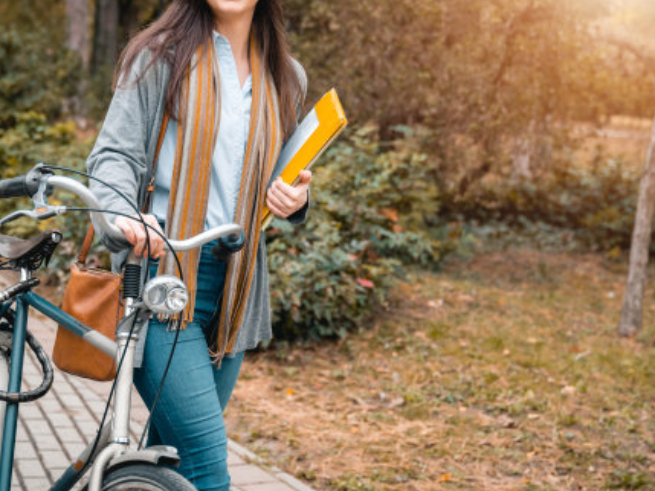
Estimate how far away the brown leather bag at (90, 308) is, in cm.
222.5
